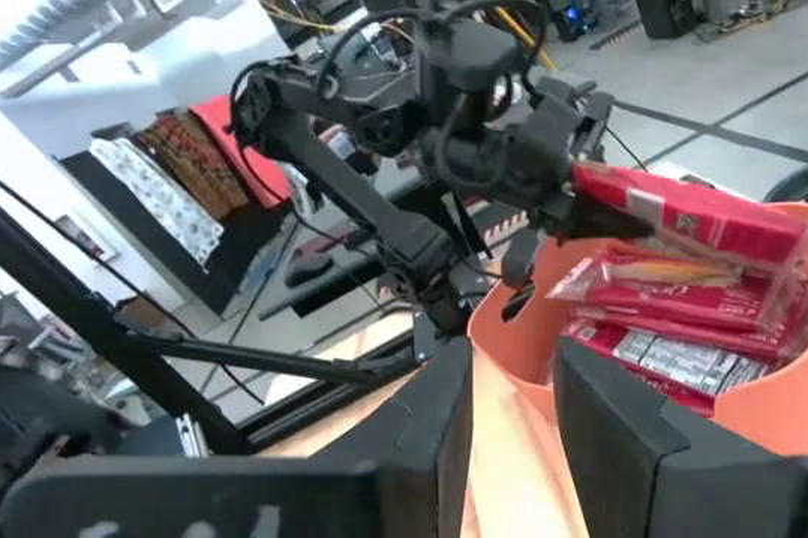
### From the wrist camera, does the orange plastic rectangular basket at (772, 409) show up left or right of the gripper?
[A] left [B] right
[B] right

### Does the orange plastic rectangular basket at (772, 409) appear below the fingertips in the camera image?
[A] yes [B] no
[A] yes

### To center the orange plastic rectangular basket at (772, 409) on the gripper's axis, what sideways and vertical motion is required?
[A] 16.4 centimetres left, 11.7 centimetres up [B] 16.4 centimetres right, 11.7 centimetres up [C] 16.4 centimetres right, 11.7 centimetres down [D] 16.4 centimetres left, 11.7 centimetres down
[C] 16.4 centimetres right, 11.7 centimetres down

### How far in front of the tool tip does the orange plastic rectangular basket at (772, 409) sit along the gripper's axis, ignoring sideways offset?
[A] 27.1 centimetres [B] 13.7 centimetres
[B] 13.7 centimetres

